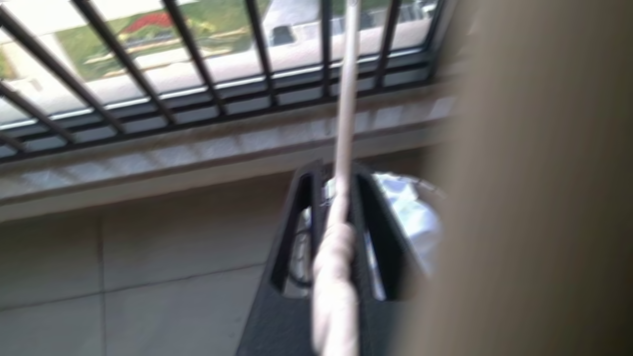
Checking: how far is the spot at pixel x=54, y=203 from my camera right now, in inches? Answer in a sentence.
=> In this image, the depth of the spot at pixel x=54, y=203 is roughly 45.4 inches.
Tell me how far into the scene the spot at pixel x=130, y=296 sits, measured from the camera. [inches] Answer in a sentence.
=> The spot at pixel x=130, y=296 lies at roughly 45.8 inches from the camera.
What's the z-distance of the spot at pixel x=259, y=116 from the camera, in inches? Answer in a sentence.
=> From where the picture was taken, the spot at pixel x=259, y=116 is about 42.7 inches away.
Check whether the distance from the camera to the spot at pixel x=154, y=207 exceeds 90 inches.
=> Nope.
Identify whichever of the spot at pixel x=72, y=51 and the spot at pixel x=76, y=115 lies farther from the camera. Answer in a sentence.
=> Given the spot at pixel x=72, y=51 and the spot at pixel x=76, y=115, the farther one from the lens is the spot at pixel x=76, y=115.
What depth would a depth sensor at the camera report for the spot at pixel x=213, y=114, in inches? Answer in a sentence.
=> The distance from the camera to the spot at pixel x=213, y=114 is 41.1 inches.
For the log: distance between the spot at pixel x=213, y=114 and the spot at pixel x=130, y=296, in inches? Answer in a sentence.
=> Measured point to point, the spot at pixel x=213, y=114 and the spot at pixel x=130, y=296 are 22.9 inches apart.
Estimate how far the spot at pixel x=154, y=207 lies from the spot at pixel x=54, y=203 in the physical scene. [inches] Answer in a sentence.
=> Going straight from the spot at pixel x=54, y=203 to the spot at pixel x=154, y=207 covers 10.7 inches.
